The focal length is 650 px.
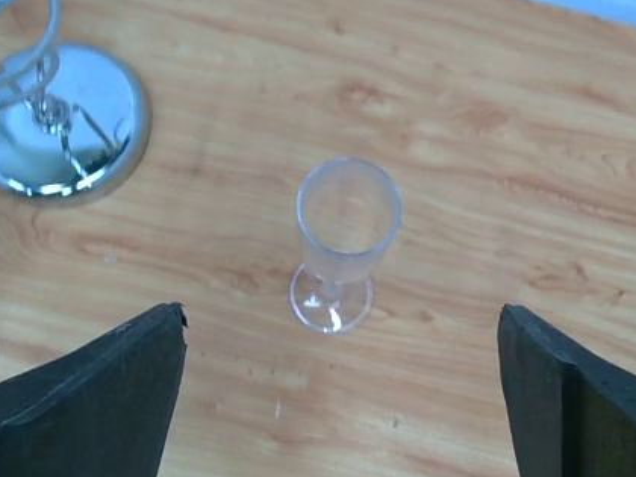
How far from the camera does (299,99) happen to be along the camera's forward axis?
1.908 ft

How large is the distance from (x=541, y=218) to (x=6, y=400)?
1.710 feet

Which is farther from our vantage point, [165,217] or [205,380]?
[165,217]

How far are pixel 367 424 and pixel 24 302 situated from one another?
0.283 meters

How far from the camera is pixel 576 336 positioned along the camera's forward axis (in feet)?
1.725

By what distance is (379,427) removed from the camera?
1.644ft

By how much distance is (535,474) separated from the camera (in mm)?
115

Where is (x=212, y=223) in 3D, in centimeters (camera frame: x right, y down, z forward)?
(-8.6, -1.3, 54.6)

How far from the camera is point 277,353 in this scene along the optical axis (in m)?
0.516

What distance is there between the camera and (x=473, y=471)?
493 millimetres

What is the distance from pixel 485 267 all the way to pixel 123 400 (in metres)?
0.460

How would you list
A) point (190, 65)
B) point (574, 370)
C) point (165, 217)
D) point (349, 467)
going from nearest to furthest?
point (574, 370) → point (349, 467) → point (165, 217) → point (190, 65)

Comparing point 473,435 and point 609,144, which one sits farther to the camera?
point 609,144

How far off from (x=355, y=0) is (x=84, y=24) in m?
0.247

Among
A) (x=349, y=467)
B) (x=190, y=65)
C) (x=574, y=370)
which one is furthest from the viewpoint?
(x=190, y=65)

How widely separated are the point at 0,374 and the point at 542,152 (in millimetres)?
481

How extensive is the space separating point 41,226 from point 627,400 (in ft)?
1.727

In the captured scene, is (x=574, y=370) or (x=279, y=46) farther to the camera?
(x=279, y=46)

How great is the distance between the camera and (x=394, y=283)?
53.5 cm

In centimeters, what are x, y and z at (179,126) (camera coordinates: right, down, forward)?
(-11.8, -9.6, 57.0)

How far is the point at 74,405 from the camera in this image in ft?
0.320

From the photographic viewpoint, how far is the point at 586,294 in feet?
1.760

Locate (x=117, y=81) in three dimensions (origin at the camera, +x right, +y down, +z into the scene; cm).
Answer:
(-16.7, -13.2, 55.8)
